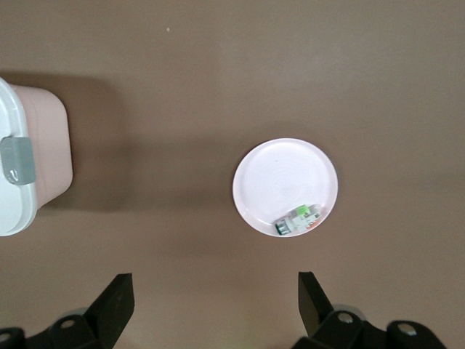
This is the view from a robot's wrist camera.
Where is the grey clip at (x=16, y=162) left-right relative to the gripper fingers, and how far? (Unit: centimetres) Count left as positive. 28.1
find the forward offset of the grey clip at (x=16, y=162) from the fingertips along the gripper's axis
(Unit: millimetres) 222
